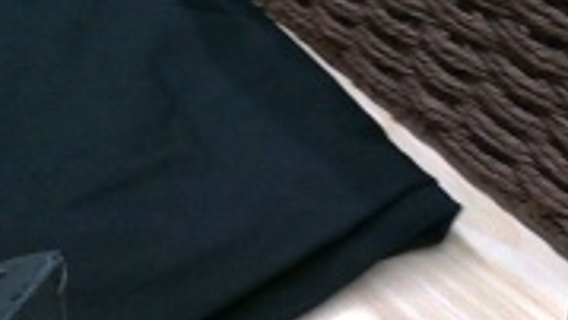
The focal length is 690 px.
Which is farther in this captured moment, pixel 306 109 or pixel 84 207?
pixel 306 109

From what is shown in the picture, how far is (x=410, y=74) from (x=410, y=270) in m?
0.07

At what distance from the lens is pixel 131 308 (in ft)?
0.60

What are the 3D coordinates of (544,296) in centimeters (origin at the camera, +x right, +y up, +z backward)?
(8.1, -4.3, -21.5)

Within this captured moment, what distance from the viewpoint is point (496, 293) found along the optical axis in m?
0.22

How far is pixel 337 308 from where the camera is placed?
209 mm

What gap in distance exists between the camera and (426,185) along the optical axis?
0.715ft

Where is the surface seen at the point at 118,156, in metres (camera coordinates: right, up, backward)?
(-0.051, 0.001, -0.211)

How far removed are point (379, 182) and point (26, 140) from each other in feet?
0.36

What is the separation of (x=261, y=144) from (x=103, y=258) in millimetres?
64

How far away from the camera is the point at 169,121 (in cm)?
22.4

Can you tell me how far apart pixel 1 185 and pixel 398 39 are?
0.468 feet

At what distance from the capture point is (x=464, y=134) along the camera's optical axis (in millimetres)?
241

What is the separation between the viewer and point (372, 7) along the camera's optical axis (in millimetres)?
252

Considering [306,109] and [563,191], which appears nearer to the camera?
[563,191]

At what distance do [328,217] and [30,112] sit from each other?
9.9cm

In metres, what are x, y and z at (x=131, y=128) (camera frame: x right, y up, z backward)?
(-0.048, 0.010, -0.218)

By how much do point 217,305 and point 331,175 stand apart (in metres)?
0.06

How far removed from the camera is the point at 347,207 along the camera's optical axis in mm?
209

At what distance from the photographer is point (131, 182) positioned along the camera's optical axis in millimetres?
207
